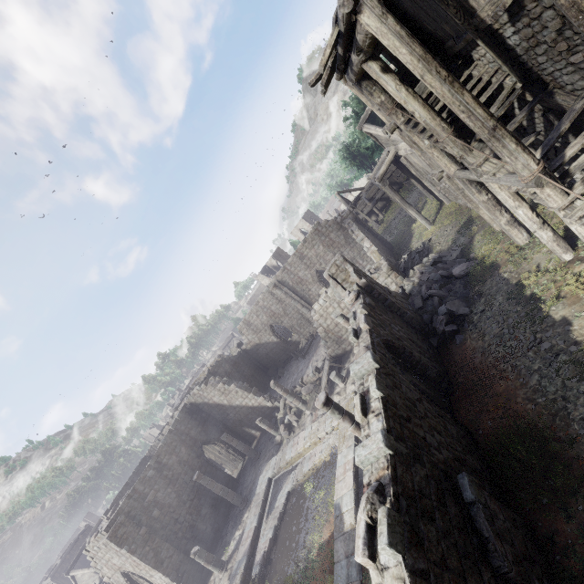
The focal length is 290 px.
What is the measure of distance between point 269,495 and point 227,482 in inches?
266

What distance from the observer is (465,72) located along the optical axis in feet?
29.0

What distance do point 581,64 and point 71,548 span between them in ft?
201

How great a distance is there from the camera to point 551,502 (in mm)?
5793

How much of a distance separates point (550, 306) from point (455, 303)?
3.73 metres

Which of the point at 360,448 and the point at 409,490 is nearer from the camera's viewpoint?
the point at 409,490

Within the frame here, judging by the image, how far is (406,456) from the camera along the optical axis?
18.4 ft

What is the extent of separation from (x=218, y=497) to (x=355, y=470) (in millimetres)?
14911

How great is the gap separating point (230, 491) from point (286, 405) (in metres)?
6.61

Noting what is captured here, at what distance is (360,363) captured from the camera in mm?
7805

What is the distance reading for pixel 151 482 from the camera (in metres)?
20.0

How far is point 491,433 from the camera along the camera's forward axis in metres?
7.57

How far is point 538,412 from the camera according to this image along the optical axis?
735 cm

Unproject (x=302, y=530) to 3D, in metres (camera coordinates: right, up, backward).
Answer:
(0.48, -10.99, -13.45)

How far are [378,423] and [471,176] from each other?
8145 mm

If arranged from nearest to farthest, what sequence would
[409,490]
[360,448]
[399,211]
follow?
[409,490] → [360,448] → [399,211]

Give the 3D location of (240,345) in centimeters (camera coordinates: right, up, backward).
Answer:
(-614, -635, -3475)

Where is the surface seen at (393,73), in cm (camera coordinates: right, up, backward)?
(277, 594, -794)

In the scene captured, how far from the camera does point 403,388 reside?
778 cm

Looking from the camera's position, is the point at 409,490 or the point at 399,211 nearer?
the point at 409,490

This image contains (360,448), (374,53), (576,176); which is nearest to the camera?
(360,448)

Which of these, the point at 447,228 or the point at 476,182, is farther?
the point at 447,228

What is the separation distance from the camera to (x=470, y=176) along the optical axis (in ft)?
30.6
